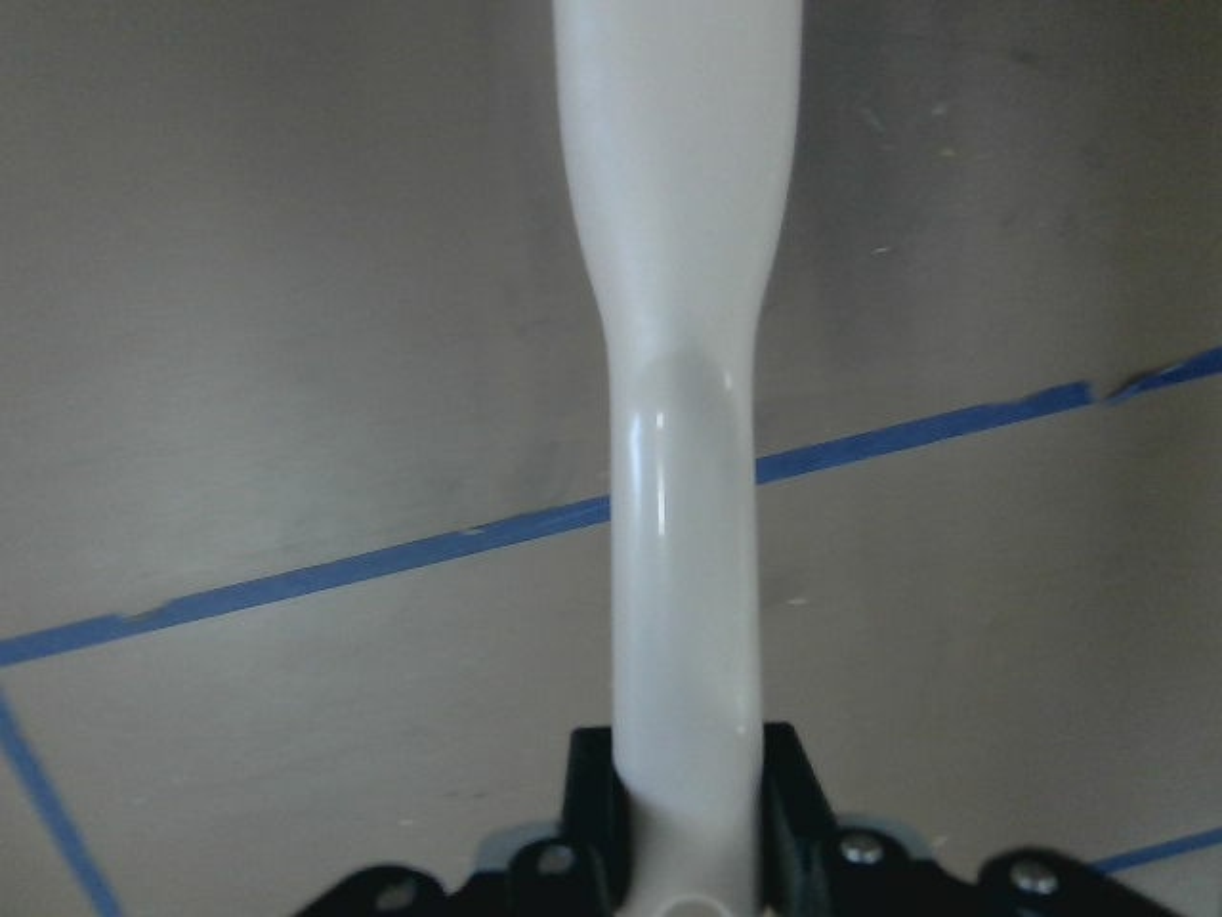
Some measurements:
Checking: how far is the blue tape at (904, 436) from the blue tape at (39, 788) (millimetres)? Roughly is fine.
339
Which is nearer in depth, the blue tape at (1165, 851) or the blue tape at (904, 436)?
blue tape at (904, 436)
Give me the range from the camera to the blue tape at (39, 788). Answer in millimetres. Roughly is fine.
325
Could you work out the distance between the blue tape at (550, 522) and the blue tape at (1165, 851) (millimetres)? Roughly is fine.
333
